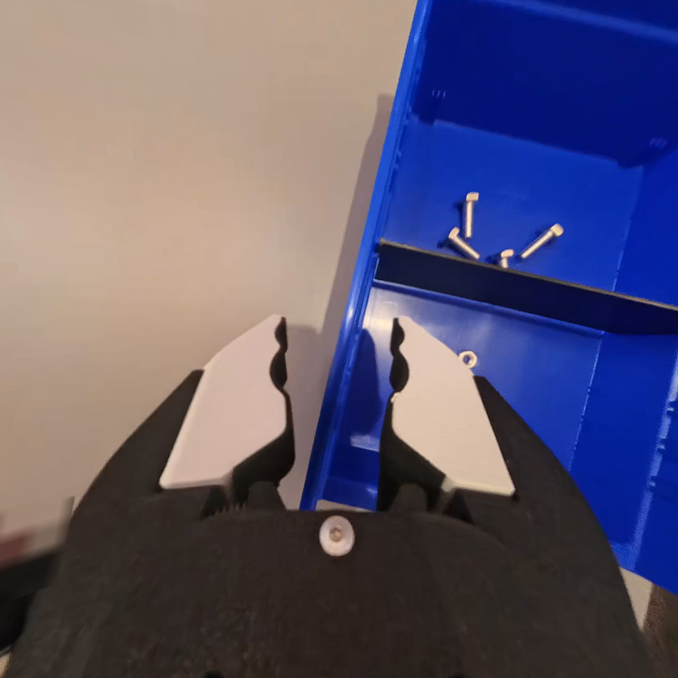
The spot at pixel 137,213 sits 22.2 cm from the camera.
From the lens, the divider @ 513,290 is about 16.3 cm away.
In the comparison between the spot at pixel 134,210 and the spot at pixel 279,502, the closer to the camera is the spot at pixel 279,502.
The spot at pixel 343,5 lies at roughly 22.2 cm from the camera.
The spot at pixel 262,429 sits 7.2 cm from the camera.
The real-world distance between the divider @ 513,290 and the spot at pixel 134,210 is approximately 27.6 cm.
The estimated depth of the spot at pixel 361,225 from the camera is 22.3 cm.
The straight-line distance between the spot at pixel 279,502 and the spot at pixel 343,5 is 33.6 cm.
